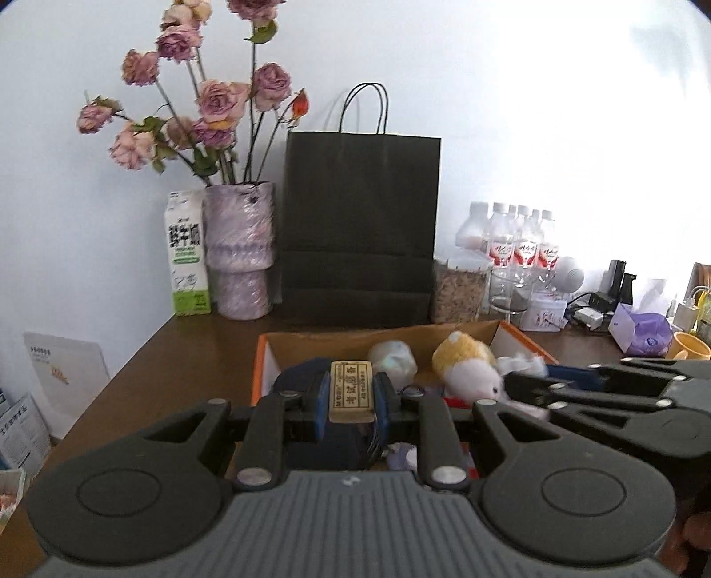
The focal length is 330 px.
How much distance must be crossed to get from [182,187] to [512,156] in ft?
2.251

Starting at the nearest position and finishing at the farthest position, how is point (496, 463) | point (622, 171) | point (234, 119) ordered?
point (496, 463) < point (234, 119) < point (622, 171)

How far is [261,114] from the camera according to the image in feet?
1.398

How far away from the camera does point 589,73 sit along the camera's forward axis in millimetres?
499

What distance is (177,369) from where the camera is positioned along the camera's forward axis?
419mm

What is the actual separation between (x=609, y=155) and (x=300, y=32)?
75.6 cm

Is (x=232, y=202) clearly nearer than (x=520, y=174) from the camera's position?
Yes

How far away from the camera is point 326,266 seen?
0.551m

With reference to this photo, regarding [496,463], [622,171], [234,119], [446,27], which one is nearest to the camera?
[496,463]

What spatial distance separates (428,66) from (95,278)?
0.907 m

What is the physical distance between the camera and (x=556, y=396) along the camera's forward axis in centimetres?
14.7

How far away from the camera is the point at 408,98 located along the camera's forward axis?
0.548 metres

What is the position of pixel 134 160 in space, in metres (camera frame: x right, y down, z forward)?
(-0.314, -0.198, 0.374)

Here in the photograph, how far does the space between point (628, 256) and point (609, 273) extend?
0.088 metres

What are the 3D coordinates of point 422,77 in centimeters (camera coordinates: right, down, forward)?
(13.6, -42.6, 53.1)

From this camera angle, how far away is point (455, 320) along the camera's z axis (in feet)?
1.950

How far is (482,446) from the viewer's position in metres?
0.078

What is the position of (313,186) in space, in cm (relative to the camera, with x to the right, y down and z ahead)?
(-6.2, -17.7, 51.2)

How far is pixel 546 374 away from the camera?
0.605 ft

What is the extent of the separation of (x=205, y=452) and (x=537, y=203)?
2.449 ft

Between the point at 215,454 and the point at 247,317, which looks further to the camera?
the point at 247,317

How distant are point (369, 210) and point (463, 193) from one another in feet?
0.744

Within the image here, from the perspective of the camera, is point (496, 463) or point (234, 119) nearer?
point (496, 463)
